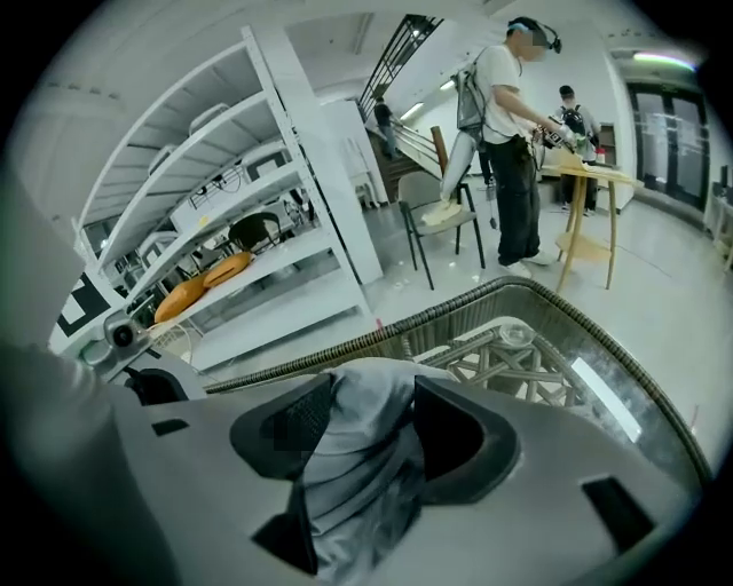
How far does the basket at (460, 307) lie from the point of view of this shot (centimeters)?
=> 18.2 cm.
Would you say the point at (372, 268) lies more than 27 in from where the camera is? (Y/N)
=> Y.
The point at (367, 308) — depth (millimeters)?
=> 1195 mm.
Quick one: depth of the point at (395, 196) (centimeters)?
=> 330.7 cm.
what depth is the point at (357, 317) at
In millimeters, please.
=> 1272 mm.
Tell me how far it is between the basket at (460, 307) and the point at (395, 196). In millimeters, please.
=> 3754 mm.
